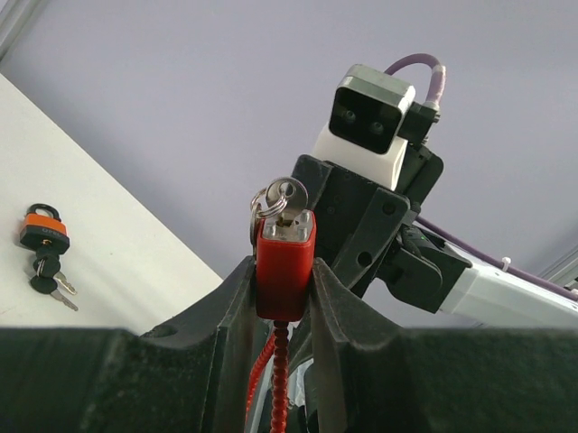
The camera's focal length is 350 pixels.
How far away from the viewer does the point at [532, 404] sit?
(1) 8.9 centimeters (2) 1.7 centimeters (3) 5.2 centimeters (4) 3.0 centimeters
(4) 3.0 centimeters
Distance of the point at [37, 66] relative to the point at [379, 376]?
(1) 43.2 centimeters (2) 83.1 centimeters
(2) 83.1 centimeters
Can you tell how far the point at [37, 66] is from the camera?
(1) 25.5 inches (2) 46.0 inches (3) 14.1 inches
(1) 25.5 inches
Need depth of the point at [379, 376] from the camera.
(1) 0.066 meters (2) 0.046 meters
(2) 0.046 meters
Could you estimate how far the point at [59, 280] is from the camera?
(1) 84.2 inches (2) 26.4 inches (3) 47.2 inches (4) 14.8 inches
(4) 14.8 inches
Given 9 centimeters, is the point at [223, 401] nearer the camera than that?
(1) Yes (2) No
(1) Yes
